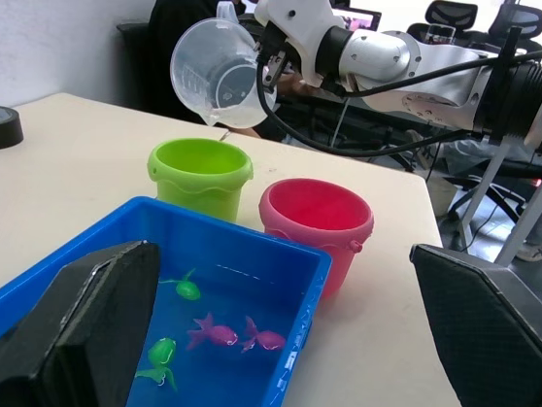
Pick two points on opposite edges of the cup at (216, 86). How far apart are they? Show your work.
Physical size ≈ 10.1 cm
Endpoints: (207, 19), (222, 124)
Size in pixels = √((222 - 207)² + (124 - 19)²) = 106 px
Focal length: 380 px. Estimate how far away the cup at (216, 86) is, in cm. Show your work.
Depth = focal length · physical size / size in pixels = 380 · 10.1 / 106 = 36.2 cm
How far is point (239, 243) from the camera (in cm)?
31.4
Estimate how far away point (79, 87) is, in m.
0.853
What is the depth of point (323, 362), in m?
0.294
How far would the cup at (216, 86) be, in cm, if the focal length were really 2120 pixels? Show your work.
Depth = focal length · physical size / size in pixels = 2120 · 10.1 / 106 = 202.0 cm
